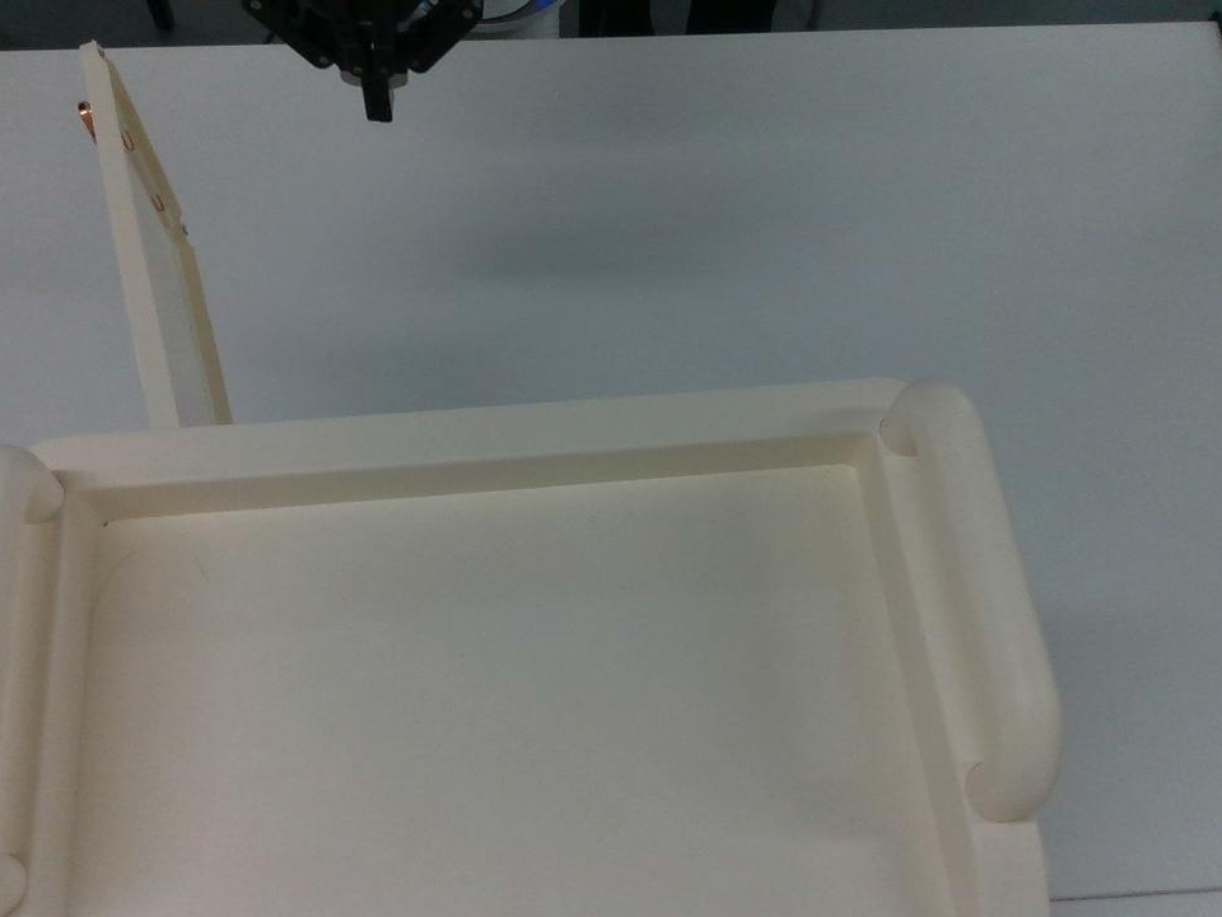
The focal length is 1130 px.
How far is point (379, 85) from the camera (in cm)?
65.3
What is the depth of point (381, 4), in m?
0.588
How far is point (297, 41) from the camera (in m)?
0.620
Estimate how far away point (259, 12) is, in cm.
60.2
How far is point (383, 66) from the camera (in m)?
0.638
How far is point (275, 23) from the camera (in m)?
0.609
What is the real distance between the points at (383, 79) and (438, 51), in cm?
4.0
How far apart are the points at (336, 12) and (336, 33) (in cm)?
1.7
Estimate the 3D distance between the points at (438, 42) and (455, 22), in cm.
1.8
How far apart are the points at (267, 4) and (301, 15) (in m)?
0.023
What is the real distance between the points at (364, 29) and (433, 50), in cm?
4.5
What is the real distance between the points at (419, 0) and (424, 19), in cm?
3.6
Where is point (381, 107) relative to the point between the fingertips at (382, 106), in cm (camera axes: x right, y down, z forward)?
-0.1, 0.1, 0.0
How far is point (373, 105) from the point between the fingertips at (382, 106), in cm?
1.7
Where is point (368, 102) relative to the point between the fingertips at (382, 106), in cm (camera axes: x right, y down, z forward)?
-0.5, 0.4, -1.9
